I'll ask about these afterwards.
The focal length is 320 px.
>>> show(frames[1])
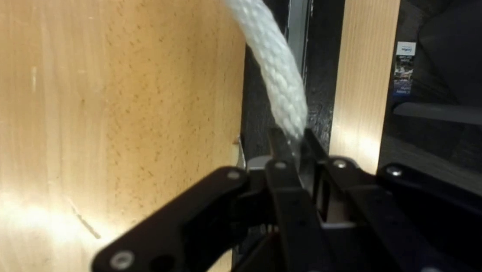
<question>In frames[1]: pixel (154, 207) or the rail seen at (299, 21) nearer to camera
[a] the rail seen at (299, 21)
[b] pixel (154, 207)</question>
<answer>a</answer>
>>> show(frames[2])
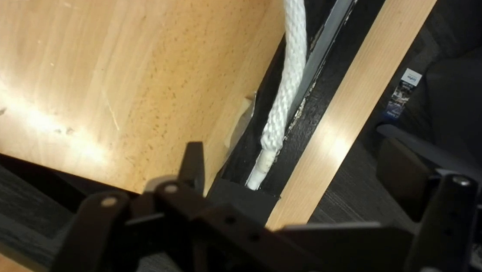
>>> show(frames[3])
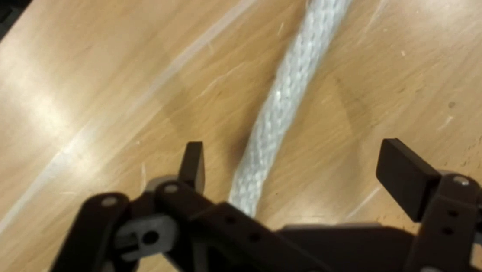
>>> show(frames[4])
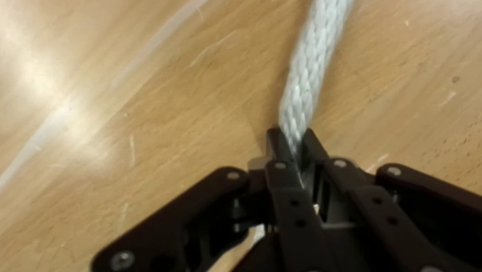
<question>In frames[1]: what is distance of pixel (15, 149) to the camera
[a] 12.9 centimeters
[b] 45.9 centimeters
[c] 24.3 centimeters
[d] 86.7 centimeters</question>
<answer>c</answer>
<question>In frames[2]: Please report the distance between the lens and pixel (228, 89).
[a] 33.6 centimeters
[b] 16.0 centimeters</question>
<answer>a</answer>
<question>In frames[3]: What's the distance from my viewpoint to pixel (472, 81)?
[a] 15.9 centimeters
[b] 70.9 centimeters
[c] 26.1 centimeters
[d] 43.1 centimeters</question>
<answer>a</answer>
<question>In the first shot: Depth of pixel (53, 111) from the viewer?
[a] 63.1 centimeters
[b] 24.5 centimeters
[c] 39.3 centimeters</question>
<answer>b</answer>
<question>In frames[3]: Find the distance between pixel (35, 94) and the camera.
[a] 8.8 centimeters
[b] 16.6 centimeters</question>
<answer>b</answer>
